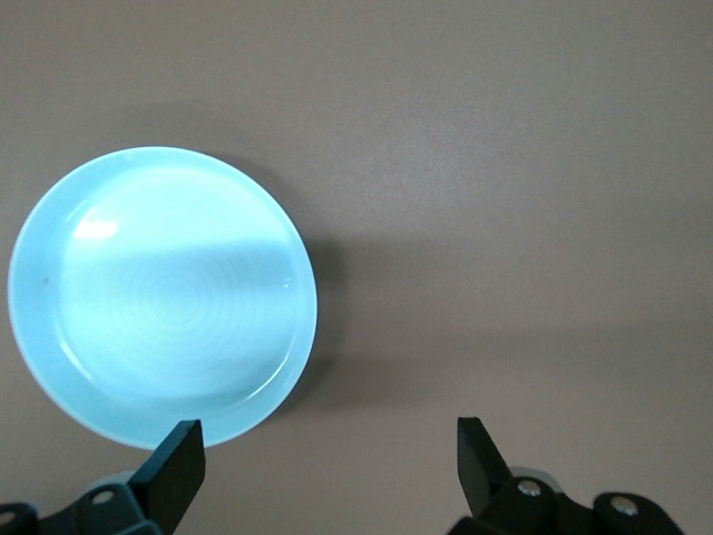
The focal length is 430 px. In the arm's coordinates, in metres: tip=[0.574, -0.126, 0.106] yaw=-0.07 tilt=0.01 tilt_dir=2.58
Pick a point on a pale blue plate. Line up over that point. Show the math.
Pale blue plate: at (162, 295)
Where the gripper would land: (343, 342)
Gap right in the picture ≈ -0.117 m
Gap up in the picture ≈ 0.032 m
Picture right, in the arm's axes = (cos(yaw), sin(yaw)) = (cos(-0.07), sin(-0.07)) = (0.998, -0.070)
Picture up, in the arm's axes = (-sin(yaw), cos(yaw)) = (0.070, 0.998)
Move = gap right · picture right + gap up · picture up = -0.117 · (0.998, -0.070) + 0.032 · (0.070, 0.998) = (-0.115, 0.040) m
Goal = tip + move = (0.574, -0.126) + (-0.115, 0.040) = (0.459, -0.086) m
Length of the move = √((-0.115)² + 0.040²) = 0.122 m
Already lined up (within 0.02 m)? 0.122 ≥ 0.02, so no
